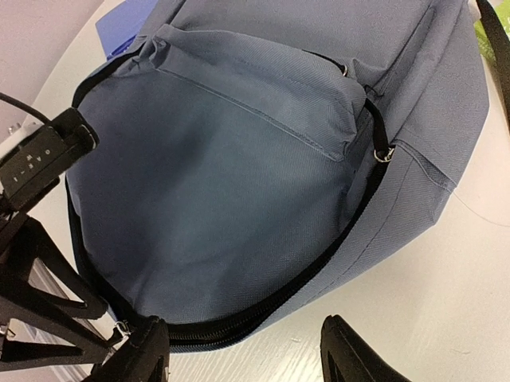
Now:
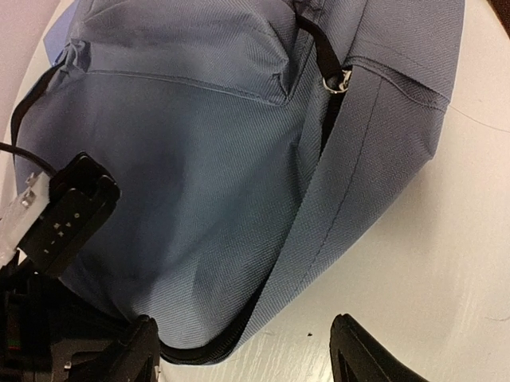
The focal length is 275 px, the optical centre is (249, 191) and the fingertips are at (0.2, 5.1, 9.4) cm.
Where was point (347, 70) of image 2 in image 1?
[392, 148]
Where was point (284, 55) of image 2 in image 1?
[355, 129]
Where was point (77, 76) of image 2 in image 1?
[147, 69]
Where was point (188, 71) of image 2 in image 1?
[266, 108]
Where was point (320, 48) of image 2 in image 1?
[377, 128]
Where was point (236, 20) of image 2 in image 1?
[324, 89]
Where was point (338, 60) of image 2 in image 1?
[387, 140]
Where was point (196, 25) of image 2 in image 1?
[290, 79]
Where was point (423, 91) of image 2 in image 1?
[439, 175]
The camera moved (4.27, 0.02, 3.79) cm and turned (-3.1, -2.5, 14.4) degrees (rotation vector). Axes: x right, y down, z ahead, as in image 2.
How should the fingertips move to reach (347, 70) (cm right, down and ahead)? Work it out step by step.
Same point in image 1: (392, 148)
Lens distortion: too large to triangulate
Depth by eye ≈ 11.5 cm
Right of the camera ≈ 4.6 cm
Down from the camera ≈ -5.7 cm
From the fingertips = (right, down, depth) − fingertips = (4.6, -5.7, 11.5) − (0.2, 5.1, 9.4) = (4.4, -10.8, 2.1) cm
Between the fingers? no
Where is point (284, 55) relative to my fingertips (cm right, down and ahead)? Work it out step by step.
Same point in image 1: (355, 129)
Lens distortion: large, but it has little effect on this depth
Corrected for the turn = (355, 129) rotated by (3.1, 2.5, -14.4) degrees = (349, 85)
Disparity in x = 349 − 284 = 65 px
Pixels from centre = 349 − 249 = 100 px
Depth = (focal length × move right − pixels from centre × move ahead) ÷ disparity = (275 × 4.27 − 100 × 3.79) ÷ 65 = (1174.25 − 379) ÷ 65 = 795.25 ÷ 65 = 12.2 cm
Right of the camera ≈ 1.7 cm
Down from the camera ≈ -6.6 cm
From the fingertips = (right, down, depth) − fingertips = (1.7, -6.6, 12.2) − (0.2, 5.1, 9.4) = (1.5, -11.7, 2.8) cm
Between the fingers? no
